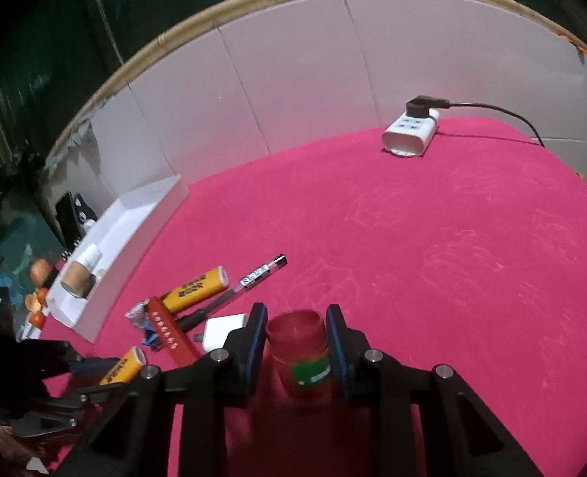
What's the distance from my viewpoint to the white power strip at pixel [411, 134] (centimetres)?
24.2 cm.
For this photo, is the surface at [232, 305] or the small red bottle at pixel [302, 350] closer to the camera?
The small red bottle at pixel [302, 350].
Depth estimate for the surface at [261, 218], please. [centimetres]
26.0 cm.
The surface at [474, 155] is how far from the camera (centimetres)?
22.1 cm.
